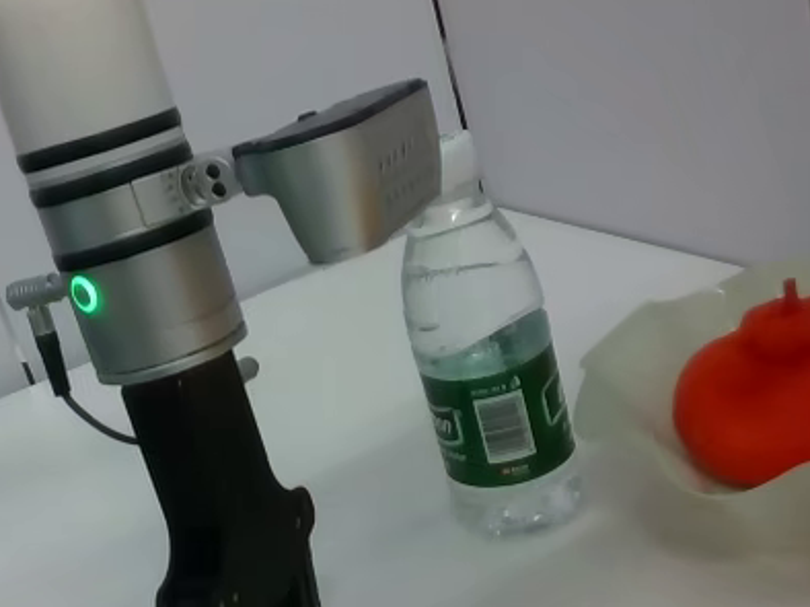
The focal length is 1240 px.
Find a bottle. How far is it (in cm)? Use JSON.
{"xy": [473, 299], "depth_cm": 52.0}
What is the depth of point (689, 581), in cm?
49.5
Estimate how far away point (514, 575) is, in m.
0.534
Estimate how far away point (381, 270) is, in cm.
97.1
